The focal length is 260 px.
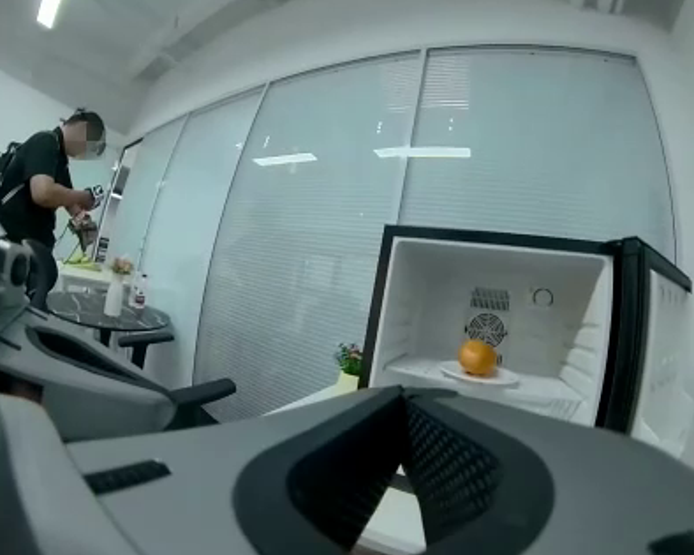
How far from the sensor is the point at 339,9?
1.411m

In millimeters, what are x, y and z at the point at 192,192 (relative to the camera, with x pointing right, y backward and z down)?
(-1120, -1779, -578)

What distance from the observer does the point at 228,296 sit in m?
1.423

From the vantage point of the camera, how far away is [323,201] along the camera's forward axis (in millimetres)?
1197

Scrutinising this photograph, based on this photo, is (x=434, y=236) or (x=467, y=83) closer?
(x=434, y=236)

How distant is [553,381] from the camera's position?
42.8 centimetres

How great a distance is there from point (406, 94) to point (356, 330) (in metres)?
1.096

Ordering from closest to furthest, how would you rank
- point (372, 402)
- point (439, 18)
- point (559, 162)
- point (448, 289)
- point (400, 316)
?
point (372, 402)
point (400, 316)
point (448, 289)
point (559, 162)
point (439, 18)

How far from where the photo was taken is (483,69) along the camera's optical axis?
0.896 m

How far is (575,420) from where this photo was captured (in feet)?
1.054

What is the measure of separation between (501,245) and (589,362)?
249mm

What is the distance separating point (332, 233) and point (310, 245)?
0.386 feet

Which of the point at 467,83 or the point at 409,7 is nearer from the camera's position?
the point at 467,83

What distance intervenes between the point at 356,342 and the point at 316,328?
0.197 meters

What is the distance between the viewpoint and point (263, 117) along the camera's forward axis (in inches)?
60.37

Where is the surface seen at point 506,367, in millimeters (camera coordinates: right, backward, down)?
(351, -520, 212)

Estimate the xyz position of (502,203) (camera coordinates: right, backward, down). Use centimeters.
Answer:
(55.3, -82.0, -26.4)

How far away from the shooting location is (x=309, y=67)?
1.404 metres

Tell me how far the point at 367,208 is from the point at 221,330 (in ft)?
3.335

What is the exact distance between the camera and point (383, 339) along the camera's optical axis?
18.25 inches

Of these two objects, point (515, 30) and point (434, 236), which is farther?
point (515, 30)

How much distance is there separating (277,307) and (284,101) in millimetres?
1241

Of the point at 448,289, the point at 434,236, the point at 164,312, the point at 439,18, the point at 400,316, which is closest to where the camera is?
the point at 434,236
